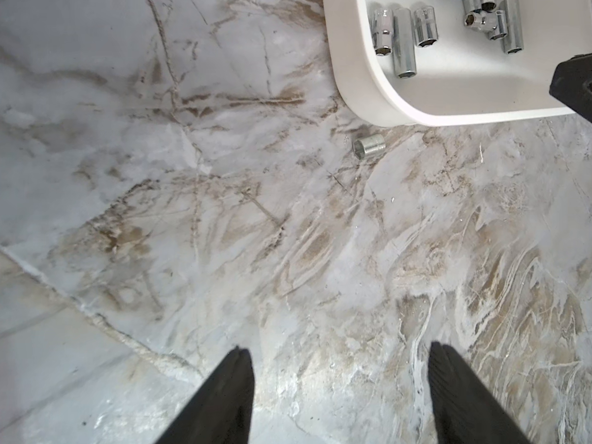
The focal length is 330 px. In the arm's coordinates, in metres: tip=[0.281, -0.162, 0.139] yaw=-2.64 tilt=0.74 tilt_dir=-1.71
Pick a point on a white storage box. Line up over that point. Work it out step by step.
White storage box: at (336, 37)
Going straight down, the gripper lands at: (245, 283)
Error right in the image ≈ 0.047 m
Error up in the image ≈ 0.146 m
Image right, in the arm's axes = (cos(yaw), sin(yaw)) = (cos(-2.64), sin(-2.64)) = (-0.877, -0.481)
Image up, in the arm's axes = (-sin(yaw), cos(yaw)) = (0.481, -0.877)
Move = error right × image right + error up × image up = 0.047 × (-0.877, -0.481) + 0.146 × (0.481, -0.877) = (0.029, -0.151) m
New position = tip + move = (0.281, -0.162) + (0.029, -0.151) = (0.310, -0.313) m
Length of the move = √(0.029² + (-0.151)²) = 0.154 m
Lined up before moving (within 0.02 m)? 0.154 ≥ 0.02, so no
